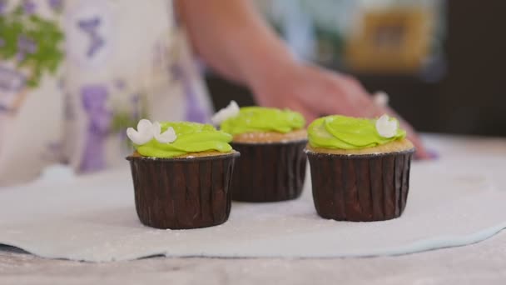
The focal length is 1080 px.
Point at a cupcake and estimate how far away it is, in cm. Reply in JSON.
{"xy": [181, 174], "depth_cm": 66.1}
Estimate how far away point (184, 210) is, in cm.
65.7
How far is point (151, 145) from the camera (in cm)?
66.6
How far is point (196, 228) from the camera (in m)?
0.658
